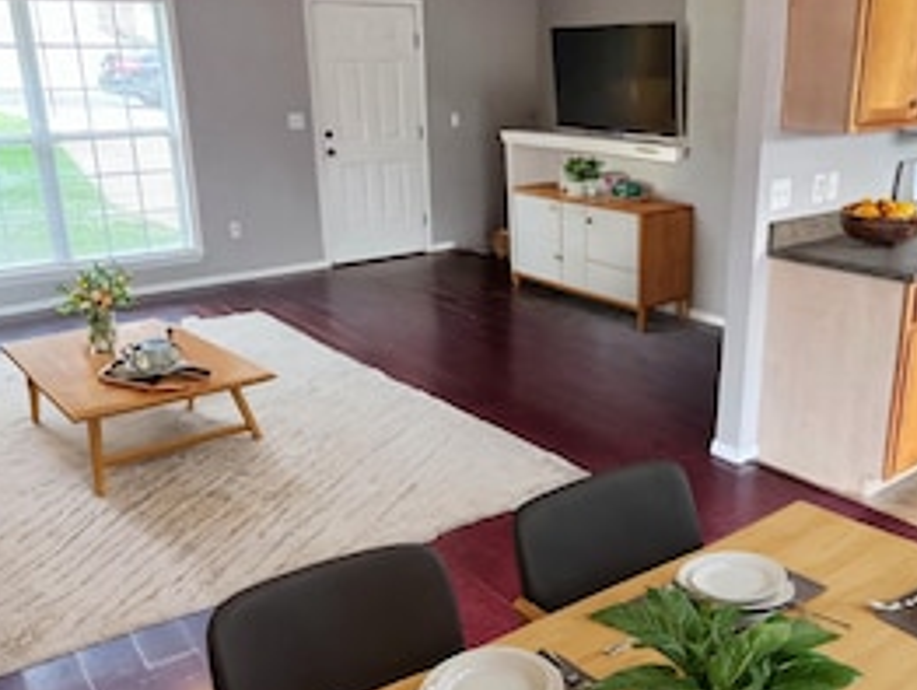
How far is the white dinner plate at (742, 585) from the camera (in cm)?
166.4
